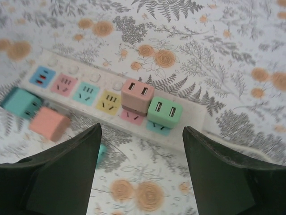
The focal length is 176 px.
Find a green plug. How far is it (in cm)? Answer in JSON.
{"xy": [164, 112], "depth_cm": 21.5}
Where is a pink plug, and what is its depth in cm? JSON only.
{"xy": [137, 95], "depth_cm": 22.3}
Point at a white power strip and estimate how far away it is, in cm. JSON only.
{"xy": [193, 122], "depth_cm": 25.9}
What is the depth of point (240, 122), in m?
0.289
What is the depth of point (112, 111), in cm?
26.8
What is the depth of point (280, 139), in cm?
27.8
